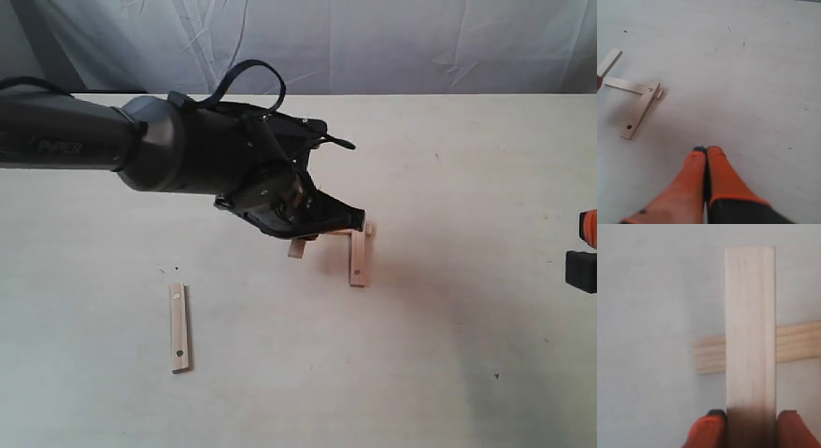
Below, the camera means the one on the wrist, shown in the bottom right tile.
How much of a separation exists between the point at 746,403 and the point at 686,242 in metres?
0.111

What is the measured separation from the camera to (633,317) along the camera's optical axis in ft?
0.587

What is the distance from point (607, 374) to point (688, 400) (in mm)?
40

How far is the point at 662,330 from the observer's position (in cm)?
17.7

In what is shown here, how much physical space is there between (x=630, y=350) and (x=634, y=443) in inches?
1.72

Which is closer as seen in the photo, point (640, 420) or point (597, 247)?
point (640, 420)

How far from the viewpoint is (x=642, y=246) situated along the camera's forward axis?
18.7 cm

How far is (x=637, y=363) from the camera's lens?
174 millimetres

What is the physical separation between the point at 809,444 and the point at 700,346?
0.295 ft

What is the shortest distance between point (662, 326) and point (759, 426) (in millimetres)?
91

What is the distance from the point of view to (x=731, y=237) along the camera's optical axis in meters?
0.186

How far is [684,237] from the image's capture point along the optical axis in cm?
18.7

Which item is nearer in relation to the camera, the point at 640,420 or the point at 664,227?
the point at 640,420

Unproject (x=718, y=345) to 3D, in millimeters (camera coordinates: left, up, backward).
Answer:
(-4, -4, -164)

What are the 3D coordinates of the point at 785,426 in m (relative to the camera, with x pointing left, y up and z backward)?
(-0.022, -0.026, -0.096)

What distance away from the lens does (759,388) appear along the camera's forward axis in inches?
4.03

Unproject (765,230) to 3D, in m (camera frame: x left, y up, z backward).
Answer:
(-0.030, 0.057, -0.186)

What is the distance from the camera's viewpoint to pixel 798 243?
0.184m

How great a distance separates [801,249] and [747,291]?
0.094m

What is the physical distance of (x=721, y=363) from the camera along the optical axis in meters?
0.162
